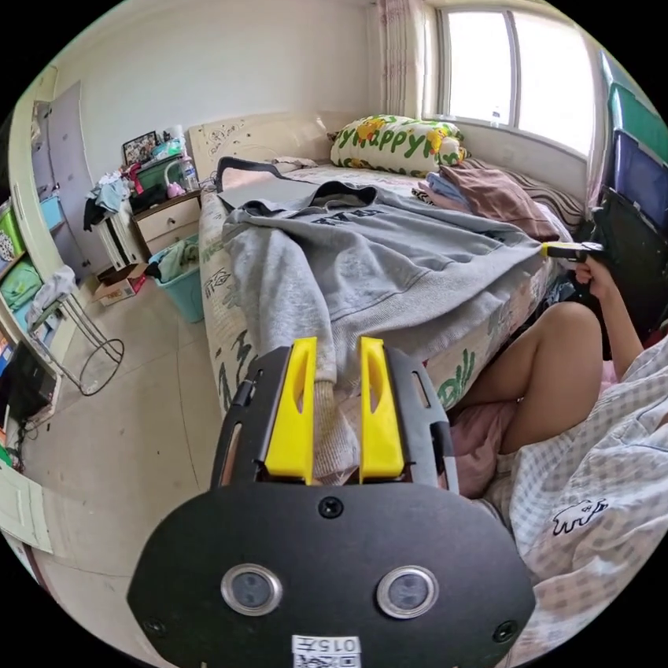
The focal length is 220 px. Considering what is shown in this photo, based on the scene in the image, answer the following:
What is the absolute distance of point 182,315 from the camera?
3.416 feet

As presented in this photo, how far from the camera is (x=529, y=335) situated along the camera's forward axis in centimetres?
36.4

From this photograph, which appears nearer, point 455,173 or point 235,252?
point 235,252

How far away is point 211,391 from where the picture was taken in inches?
29.41

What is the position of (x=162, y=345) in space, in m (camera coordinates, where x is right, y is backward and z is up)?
(-0.850, -0.903, -0.058)

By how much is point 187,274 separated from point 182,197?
0.998 m

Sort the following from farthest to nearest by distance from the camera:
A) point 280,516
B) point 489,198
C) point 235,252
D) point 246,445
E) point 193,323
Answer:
point 193,323 > point 489,198 > point 235,252 > point 246,445 > point 280,516

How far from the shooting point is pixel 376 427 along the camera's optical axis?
0.072 metres

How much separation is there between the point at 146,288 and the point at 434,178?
6.196ft

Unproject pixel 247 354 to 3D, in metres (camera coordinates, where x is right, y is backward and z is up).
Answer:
(-0.100, -0.243, -0.023)

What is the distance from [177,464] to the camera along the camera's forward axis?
0.554 metres

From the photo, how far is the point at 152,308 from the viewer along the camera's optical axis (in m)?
1.115

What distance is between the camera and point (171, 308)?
3.597 ft

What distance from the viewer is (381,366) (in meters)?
0.098

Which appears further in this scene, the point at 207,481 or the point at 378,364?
the point at 207,481

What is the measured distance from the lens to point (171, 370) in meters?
0.807

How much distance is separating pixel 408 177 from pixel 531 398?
4.973 ft

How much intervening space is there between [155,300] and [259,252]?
4.370ft

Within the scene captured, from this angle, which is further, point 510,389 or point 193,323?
point 193,323

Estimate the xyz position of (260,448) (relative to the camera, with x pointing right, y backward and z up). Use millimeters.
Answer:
(-24, -64, -37)

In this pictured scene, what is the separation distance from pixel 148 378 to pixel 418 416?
1129mm

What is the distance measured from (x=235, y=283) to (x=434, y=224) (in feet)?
1.406

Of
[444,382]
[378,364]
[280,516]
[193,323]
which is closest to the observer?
[280,516]
